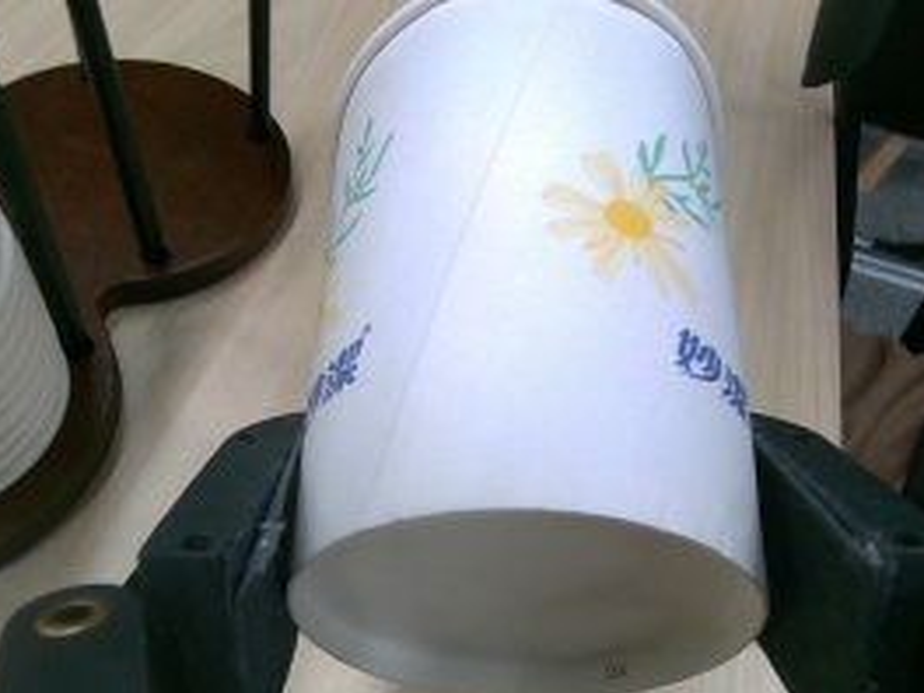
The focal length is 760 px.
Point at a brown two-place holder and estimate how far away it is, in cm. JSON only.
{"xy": [190, 183], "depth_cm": 24.1}
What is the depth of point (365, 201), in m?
0.088
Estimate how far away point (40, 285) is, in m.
0.177
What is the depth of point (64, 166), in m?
0.237
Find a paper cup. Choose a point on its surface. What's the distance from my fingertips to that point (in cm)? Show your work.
Where the fingertips would meet: pixel (509, 470), depth ≈ 11.4 cm
Paper cup: pixel (530, 561), depth ≈ 6.8 cm
Ahead = object depth − fingertip depth = 6.8 − 11.4 = -4.6 cm
Right of the fingertips ≈ -0.2 cm
Down from the fingertips ≈ 0.5 cm
Distance = √(ahead² + right² + down²) = √((-4.6)² + (-0.2)² + 0.5²) = 4.6 cm
